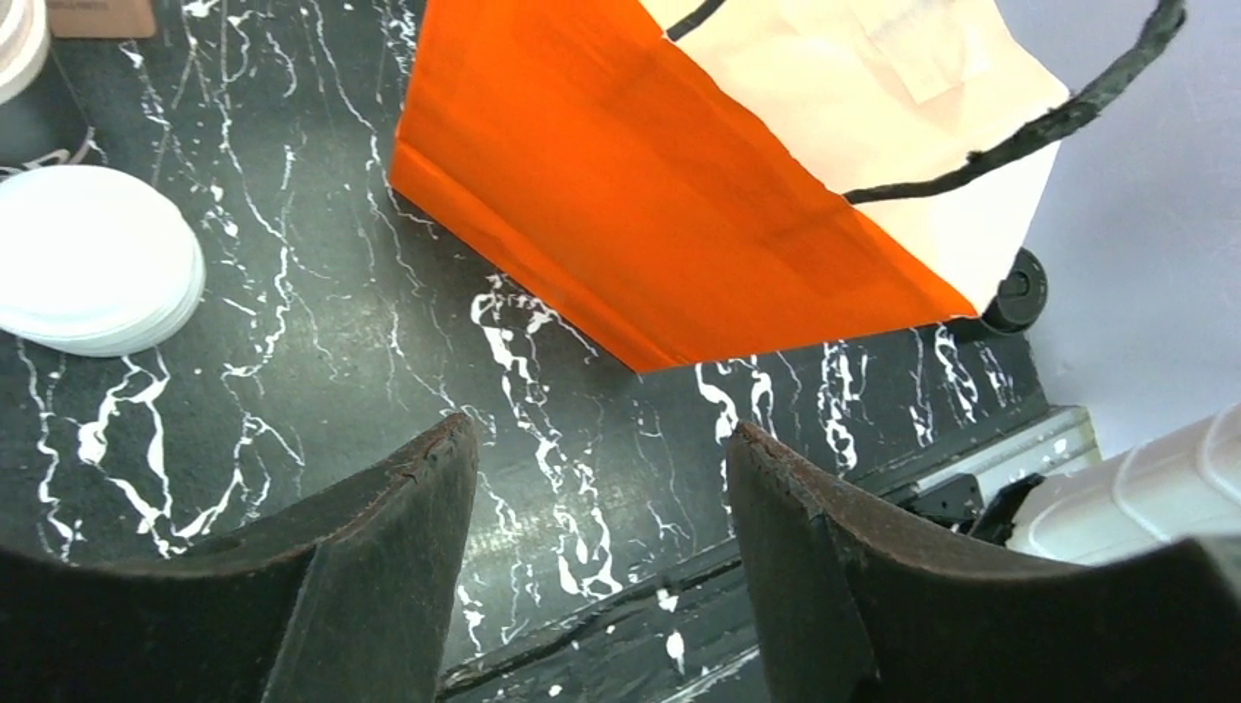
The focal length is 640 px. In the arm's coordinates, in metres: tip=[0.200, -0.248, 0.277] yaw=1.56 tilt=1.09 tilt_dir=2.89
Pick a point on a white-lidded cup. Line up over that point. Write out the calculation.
White-lidded cup: at (101, 252)
Where the gripper would land: (424, 449)
Error right in the picture ~ -0.160 m
Error up in the picture ~ 0.089 m
Picture right, in the arm's axes = (cos(yaw), sin(yaw)) = (cos(1.56), sin(1.56)) = (0.011, 1.000)
Picture up, in the arm's axes = (-sin(yaw), cos(yaw)) = (-1.000, 0.011)
Move = error right * picture right + error up * picture up = -0.160 * (0.011, 1.000) + 0.089 * (-1.000, 0.011) = (-0.091, -0.159) m
Target = tip + move = (0.200, -0.248) + (-0.091, -0.159) = (0.109, -0.407) m
Distance to move = sqrt((-0.091)**2 + (-0.159)**2) = 0.183 m
Lined up already (within 0.02 m)? 0.183 >= 0.02, so no
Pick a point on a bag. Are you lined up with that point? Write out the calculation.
Bag: at (635, 161)
Where the gripper would land: (424, 449)
Error right in the picture ~ 0.045 m
Error up in the picture ~ 0.107 m
Picture right, in the arm's axes = (cos(yaw), sin(yaw)) = (cos(1.56), sin(1.56)) = (0.011, 1.000)
Picture up, in the arm's axes = (-sin(yaw), cos(yaw)) = (-1.000, 0.011)
Move = error right * picture right + error up * picture up = 0.045 * (0.011, 1.000) + 0.107 * (-1.000, 0.011) = (-0.107, 0.046) m
Target = tip + move = (0.200, -0.248) + (-0.107, 0.046) = (0.093, -0.202) m
Distance to move = sqrt((-0.107)**2 + 0.046**2) = 0.116 m
Lined up (within 0.02 m)? 0.116 >= 0.02, so no
